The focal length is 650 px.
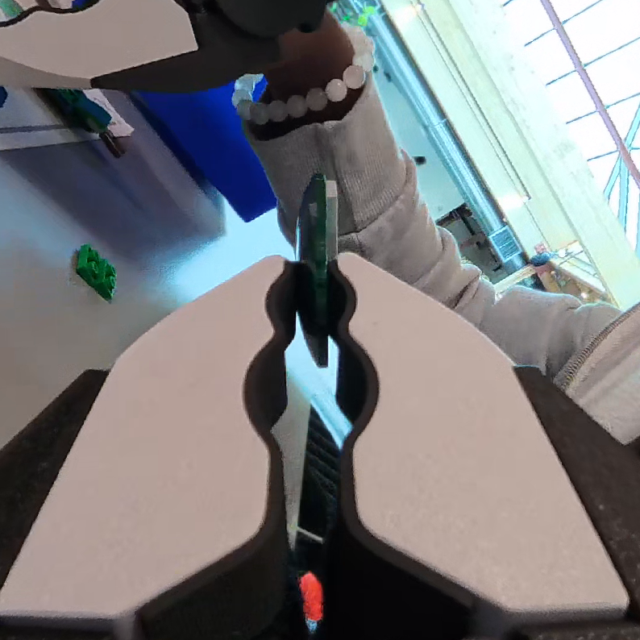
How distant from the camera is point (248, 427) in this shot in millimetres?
86

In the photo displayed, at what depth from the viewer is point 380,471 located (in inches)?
3.12

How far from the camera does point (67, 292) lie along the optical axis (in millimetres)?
216

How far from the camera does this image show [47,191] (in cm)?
24.4

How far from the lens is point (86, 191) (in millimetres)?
278

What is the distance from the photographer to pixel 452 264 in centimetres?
42.3
